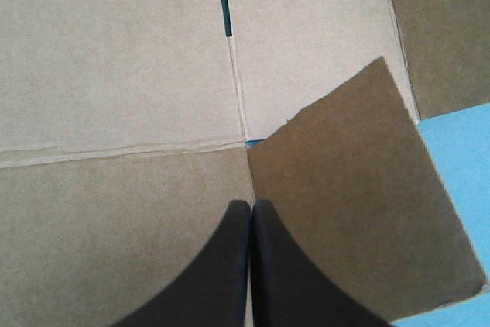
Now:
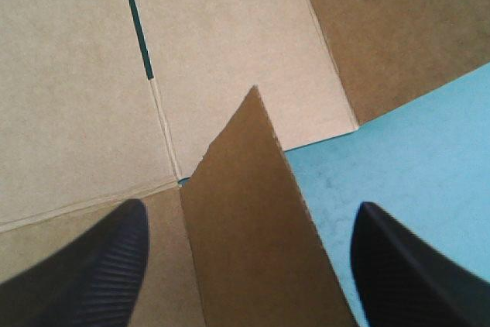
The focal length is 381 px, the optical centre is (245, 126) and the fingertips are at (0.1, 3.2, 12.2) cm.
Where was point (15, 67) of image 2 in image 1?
out of view
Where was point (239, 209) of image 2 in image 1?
[338, 174]
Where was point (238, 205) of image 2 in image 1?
[337, 170]
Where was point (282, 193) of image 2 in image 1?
[408, 161]
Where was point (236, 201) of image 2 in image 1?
[334, 166]
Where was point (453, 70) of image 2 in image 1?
out of view
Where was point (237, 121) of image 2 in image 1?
[349, 89]
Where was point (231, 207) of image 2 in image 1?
[326, 171]
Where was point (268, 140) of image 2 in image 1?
[396, 110]
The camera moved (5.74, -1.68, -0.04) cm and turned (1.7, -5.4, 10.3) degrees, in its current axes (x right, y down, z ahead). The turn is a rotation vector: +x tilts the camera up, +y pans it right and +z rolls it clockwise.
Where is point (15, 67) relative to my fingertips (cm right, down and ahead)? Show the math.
Match in image 1: out of view, so can't triangulate
Depth ~ 22.0 cm
Right of the camera ~ -13.1 cm
Down from the camera ~ -3.4 cm
Offset = (right, down, depth) - fingertips = (-13.1, -3.4, 22.0) - (0.1, 3.2, 12.2) = (-13.2, -6.6, 9.8) cm
Between the fingers? no
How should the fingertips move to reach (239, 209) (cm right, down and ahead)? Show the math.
Match in image 1: (338, 174)
Lens distortion: small
With the camera's turn undone = (338, 174) rotated by (-1.7, 5.4, -10.3) degrees = (386, 166)
Disparity in x = 386 - 239 = 147 px
Pixels from centre = 386 - 245 = 141 px
Depth = (focal length * move right - pixels from centre * move ahead) / disparity = (381 * 5.74 - 141 * (-0.04)) / 147 = (2186.94 - (-5.64)) / 147 = 2192.58 / 147 = 14.9 cm
Right of the camera = (x - centre x) * depth / focal length = (239 - 245) * 14.9 / 381 = -0.2 cm
Down from the camera = (y - centre y) * depth / focal length = (209 - 126) * 14.9 / 381 = 3.2 cm
Offset = (right, down, depth) - fingertips = (-0.2, 3.2, 14.9) - (0.1, 3.2, 12.2) = (-0.3, 0.0, 2.7) cm
Between the fingers? no
